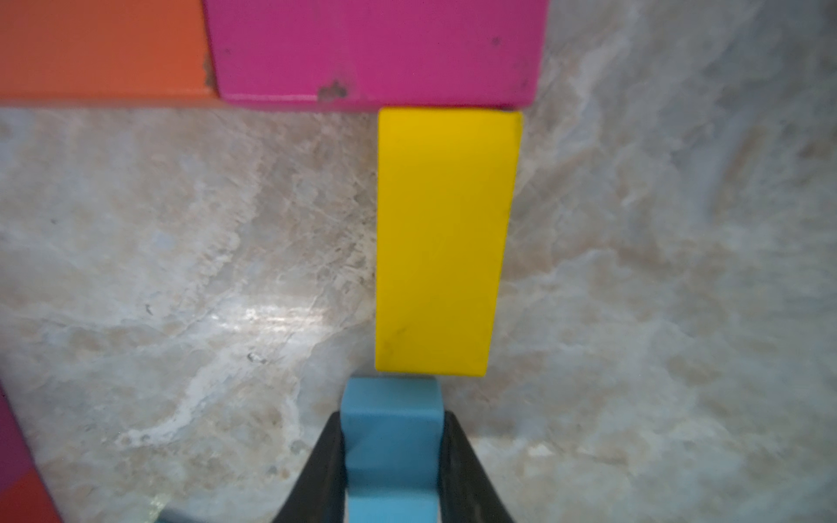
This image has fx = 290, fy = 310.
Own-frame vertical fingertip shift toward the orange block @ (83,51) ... up
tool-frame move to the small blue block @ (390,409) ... left by 3 mm / up by 17 mm / back by 7 mm
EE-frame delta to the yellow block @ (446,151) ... right by 9 mm / up by 80 mm / forward by 1 mm
